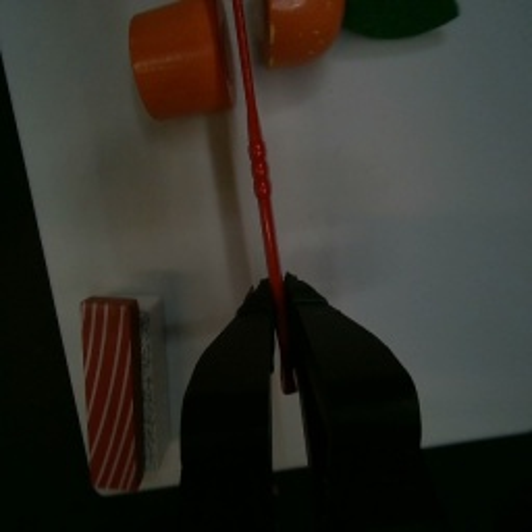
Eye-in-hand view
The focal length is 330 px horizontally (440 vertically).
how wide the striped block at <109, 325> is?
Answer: 2.5 cm.
